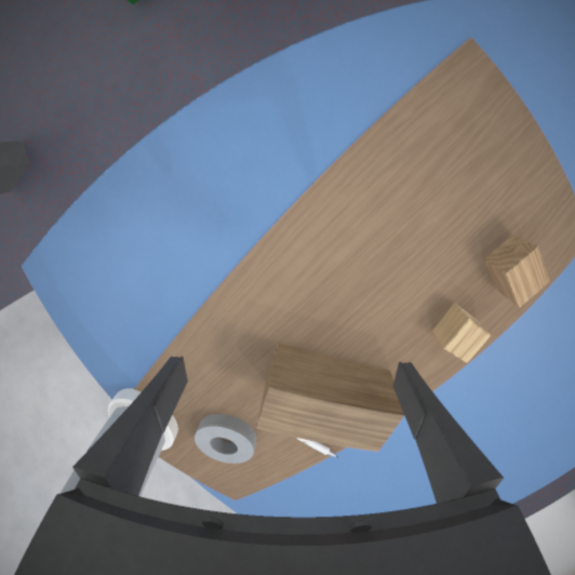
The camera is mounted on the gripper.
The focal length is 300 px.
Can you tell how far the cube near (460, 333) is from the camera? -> 0.205 m
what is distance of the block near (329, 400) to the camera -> 0.204 m
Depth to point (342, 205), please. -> 0.210 m
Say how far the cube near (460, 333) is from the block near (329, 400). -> 0.115 m
